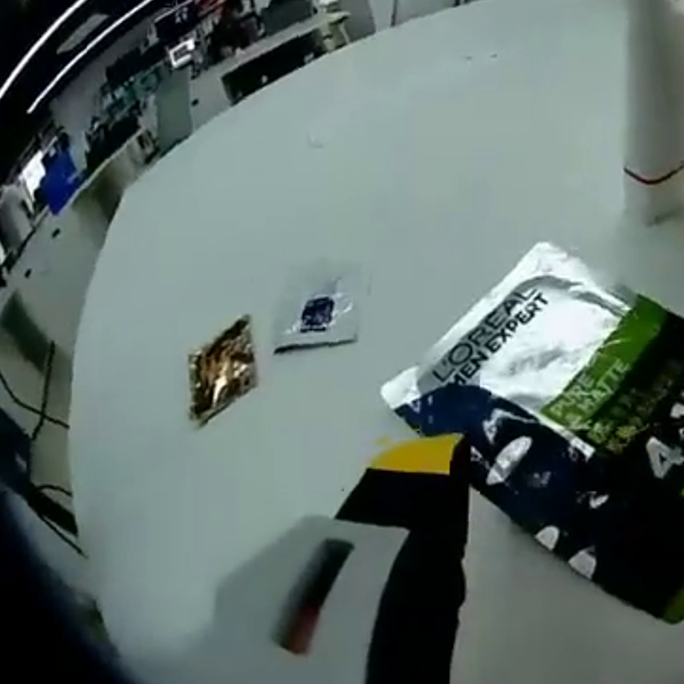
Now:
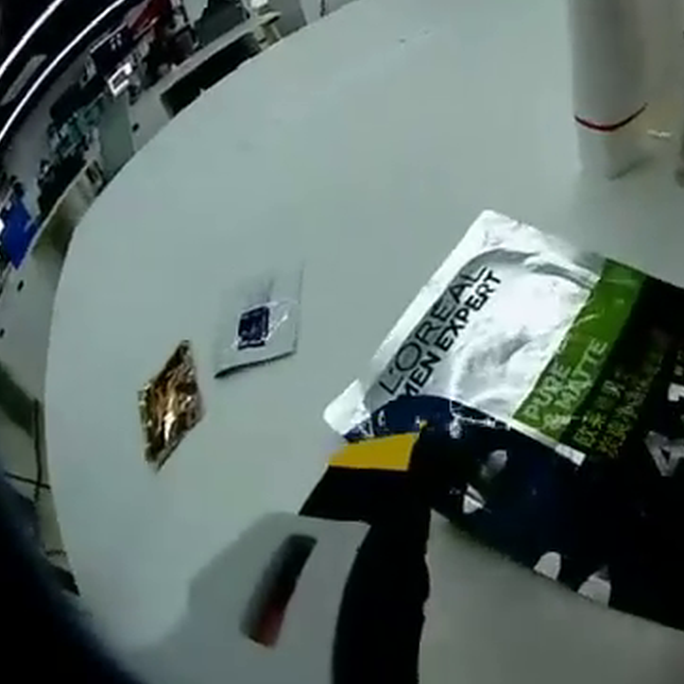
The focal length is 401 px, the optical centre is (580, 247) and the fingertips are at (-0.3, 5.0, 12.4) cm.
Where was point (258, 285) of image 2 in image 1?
[325, 278]
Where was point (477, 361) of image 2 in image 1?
[518, 365]
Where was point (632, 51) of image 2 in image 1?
[676, 117]
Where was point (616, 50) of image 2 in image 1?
[664, 114]
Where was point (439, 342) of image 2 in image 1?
[488, 345]
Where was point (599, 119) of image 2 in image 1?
[644, 173]
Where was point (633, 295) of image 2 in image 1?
[656, 327]
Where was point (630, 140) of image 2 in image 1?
[669, 192]
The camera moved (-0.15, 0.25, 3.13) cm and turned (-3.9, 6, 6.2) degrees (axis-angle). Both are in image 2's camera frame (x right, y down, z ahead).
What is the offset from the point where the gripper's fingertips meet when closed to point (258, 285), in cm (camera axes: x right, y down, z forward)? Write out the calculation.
In image 1: (325, 278)
Lens distortion: too large to triangulate
Depth by eye ~ 17.4 cm
Right of the camera ~ -18.5 cm
Down from the camera ~ 2.2 cm
From the fingertips = (right, down, depth) - fingertips = (-18.5, 2.2, 17.4) - (-0.3, 5.0, 12.4) = (-18.2, -2.8, 5.0) cm
Between the fingers? no
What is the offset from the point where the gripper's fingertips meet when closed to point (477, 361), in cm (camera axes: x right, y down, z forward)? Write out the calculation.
In image 1: (518, 365)
Lens distortion: small
Corrected for the turn = (518, 365) rotated by (3.9, -6, -6.2) degrees = (488, 346)
Shift in y = 346 - 361 = -15 px
Pixels from centre = 346 - 247 = 99 px
Depth = (focal length * move down - pixels from centre * move ahead) / shift = (401 * 0.25 - 99 * 3.13) / (-15) = (100.25 - 309.87) / (-15) = -209.62 / (-15) = 14.0 cm
Right of the camera ~ -3.8 cm
Down from the camera ~ 4.2 cm
From the fingertips = (right, down, depth) - fingertips = (-3.8, 4.2, 14.0) - (-0.3, 5.0, 12.4) = (-3.5, -0.8, 1.6) cm
Between the fingers? no
